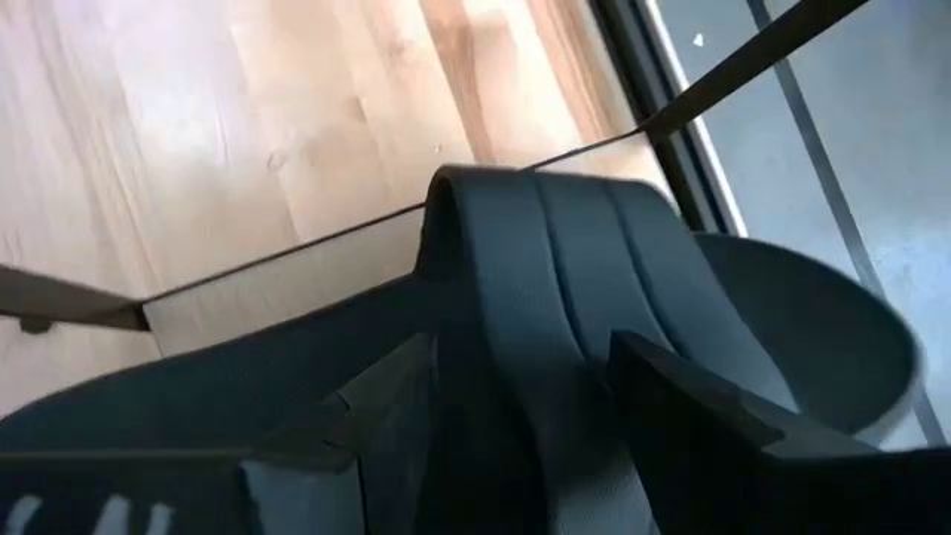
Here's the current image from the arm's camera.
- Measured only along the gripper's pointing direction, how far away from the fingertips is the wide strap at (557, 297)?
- approximately 1.3 centimeters
